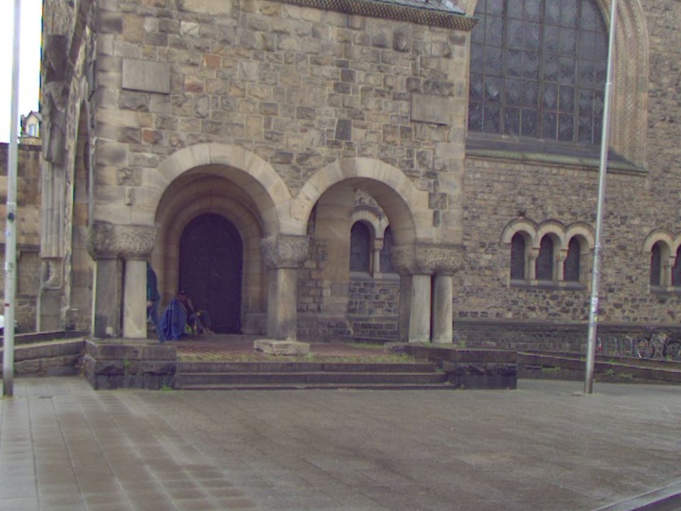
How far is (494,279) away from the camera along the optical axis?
79.5 feet

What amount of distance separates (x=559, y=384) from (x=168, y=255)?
9476 mm

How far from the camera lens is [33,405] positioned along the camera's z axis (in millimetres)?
9510

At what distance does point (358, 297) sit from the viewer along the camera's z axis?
885 inches

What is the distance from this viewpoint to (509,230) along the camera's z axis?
80.5 ft

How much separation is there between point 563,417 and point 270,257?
20.0 ft

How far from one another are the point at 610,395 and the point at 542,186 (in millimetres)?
12243

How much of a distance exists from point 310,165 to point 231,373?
4.15m

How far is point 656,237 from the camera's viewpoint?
26701 millimetres

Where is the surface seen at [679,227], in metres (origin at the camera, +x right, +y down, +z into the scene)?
(10.91, -0.83, 27.15)

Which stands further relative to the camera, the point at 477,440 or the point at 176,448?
the point at 477,440

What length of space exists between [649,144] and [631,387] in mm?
13585

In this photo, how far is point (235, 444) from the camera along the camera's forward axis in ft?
25.1

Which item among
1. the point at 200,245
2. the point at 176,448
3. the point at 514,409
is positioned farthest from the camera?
the point at 200,245

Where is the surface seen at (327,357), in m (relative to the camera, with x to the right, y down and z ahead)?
(-0.24, 1.73, 13.99)

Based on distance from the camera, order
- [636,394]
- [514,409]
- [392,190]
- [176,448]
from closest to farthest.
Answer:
[176,448] → [514,409] → [636,394] → [392,190]

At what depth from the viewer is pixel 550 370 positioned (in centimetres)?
1615

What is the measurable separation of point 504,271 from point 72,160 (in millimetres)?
13064

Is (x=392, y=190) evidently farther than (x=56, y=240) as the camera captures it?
No

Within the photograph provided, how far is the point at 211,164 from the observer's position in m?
13.9

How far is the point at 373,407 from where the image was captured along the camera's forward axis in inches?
423

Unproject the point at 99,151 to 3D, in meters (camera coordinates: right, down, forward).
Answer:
(-3.99, -1.67, 12.96)

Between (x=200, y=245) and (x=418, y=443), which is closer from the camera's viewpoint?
(x=418, y=443)
